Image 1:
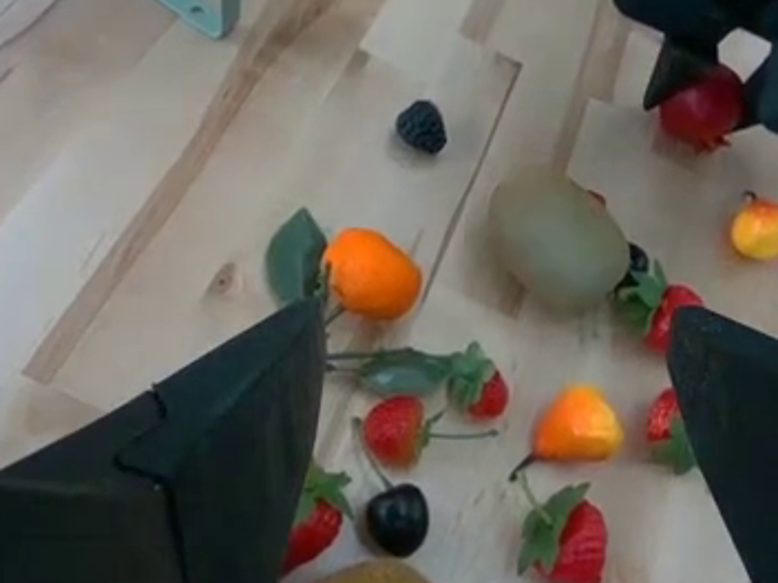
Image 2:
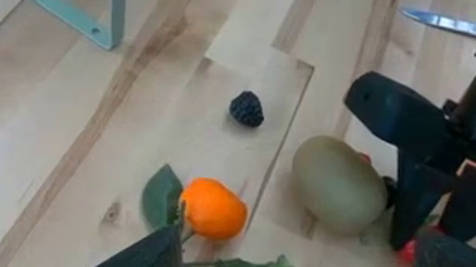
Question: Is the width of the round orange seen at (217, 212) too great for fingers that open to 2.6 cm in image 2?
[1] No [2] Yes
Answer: [2] Yes

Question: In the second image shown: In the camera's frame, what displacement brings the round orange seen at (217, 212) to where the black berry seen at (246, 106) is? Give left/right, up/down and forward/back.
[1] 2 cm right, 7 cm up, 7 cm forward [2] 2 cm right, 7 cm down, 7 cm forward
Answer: [1] 2 cm right, 7 cm up, 7 cm forward

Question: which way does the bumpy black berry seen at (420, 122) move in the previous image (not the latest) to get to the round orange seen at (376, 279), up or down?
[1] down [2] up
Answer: [1] down

